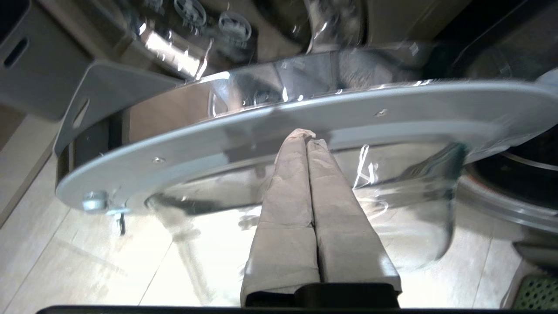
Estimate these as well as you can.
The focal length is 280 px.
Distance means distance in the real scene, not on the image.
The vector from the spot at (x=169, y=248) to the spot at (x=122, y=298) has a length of 0.20 m.
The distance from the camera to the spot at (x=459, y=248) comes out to 0.99 m.
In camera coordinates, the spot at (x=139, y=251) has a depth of 0.92 m.
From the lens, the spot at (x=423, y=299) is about 0.95 m away.
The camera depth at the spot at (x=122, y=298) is 0.89 m.
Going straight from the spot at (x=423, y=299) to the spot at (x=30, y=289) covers 1.26 m.
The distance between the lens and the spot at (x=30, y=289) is 0.89 m.
